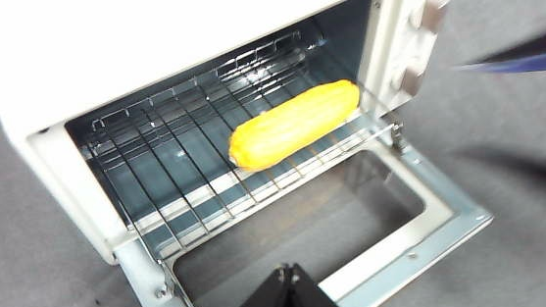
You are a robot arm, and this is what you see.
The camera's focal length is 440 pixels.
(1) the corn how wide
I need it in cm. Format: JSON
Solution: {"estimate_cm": 4.1}
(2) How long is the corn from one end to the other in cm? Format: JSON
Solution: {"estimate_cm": 12.8}
